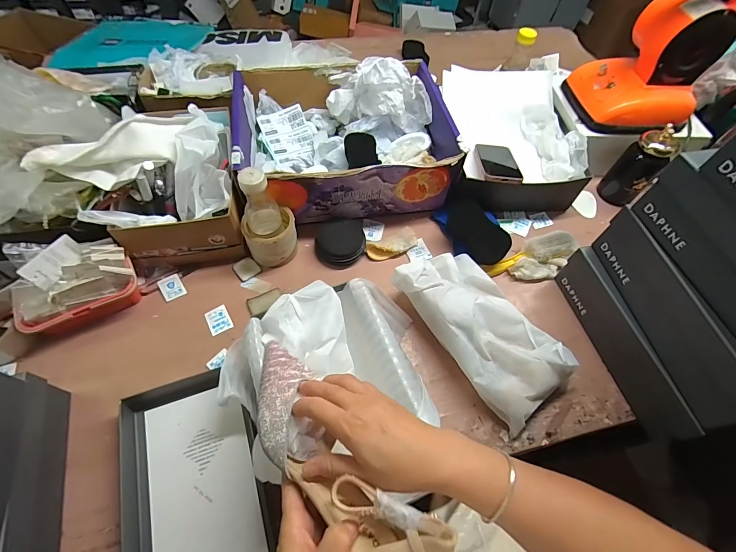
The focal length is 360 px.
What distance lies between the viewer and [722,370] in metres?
0.419

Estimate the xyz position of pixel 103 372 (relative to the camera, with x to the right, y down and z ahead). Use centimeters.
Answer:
(-41.4, 15.1, 56.1)

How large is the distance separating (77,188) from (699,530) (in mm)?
1451

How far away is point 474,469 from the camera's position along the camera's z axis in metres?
0.301

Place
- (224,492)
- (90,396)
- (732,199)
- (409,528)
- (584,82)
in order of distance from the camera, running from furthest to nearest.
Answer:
(584,82)
(90,396)
(224,492)
(732,199)
(409,528)

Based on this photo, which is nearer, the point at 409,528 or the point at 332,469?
the point at 409,528

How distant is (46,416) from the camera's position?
0.463m

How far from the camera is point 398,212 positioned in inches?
28.71

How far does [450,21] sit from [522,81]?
70.35 inches

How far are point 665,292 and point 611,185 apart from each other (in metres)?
0.387

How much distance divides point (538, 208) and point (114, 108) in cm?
88.0

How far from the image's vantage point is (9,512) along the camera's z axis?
37.9 centimetres

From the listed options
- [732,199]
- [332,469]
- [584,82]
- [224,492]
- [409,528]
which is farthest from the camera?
[584,82]

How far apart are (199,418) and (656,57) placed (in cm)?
98.7

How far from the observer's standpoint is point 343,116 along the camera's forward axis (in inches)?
30.13

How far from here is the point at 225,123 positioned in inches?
28.57

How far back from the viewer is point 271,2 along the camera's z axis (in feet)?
7.309

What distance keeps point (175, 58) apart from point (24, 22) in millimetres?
1586

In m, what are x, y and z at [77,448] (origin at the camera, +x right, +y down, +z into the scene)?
(-0.403, 0.239, 0.497)

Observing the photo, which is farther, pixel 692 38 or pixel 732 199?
pixel 692 38

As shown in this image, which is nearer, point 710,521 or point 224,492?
point 224,492

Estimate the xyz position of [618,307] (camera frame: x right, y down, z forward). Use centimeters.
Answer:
(38.0, 4.9, 54.7)

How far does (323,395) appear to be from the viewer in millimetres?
348
